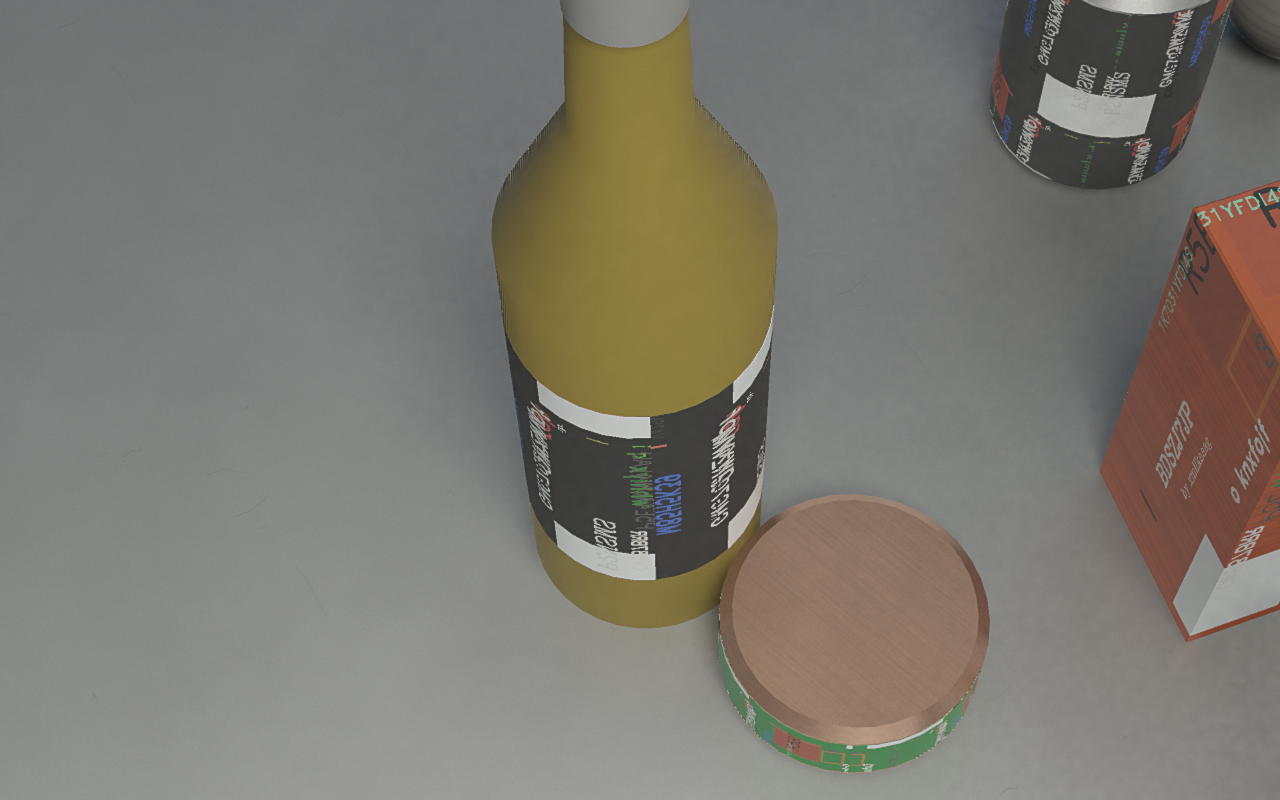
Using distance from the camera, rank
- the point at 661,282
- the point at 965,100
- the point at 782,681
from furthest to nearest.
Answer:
the point at 965,100 → the point at 782,681 → the point at 661,282

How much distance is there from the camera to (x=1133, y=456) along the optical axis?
28.89 inches

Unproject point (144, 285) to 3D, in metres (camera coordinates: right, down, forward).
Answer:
(-0.177, -0.041, 0.814)

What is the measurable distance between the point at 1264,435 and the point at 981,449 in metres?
0.16

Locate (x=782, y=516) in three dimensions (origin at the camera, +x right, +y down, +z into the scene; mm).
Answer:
(46, 37, 729)

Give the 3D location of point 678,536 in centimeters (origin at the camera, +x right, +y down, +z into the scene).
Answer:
(1.2, 4.1, 68.7)

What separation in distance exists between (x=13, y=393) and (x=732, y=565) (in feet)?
0.87

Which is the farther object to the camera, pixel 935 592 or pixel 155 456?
pixel 155 456

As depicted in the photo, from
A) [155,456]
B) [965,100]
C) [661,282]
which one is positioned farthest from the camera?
[965,100]

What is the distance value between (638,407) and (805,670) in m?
0.13

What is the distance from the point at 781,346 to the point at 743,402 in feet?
0.53

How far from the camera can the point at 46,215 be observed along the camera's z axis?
2.719 feet

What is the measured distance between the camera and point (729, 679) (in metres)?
0.72

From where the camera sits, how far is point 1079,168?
0.81 metres

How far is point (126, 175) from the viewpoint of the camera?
0.84 metres

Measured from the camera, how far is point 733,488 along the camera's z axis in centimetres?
68.1

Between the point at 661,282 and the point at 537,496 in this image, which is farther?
the point at 537,496

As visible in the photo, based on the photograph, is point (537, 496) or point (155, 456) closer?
point (537, 496)

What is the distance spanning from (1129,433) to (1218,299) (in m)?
0.11

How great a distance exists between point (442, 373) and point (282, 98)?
0.14 metres

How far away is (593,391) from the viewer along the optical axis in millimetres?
606

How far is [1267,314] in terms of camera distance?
609mm

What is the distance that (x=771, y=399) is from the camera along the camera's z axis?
2.582 feet
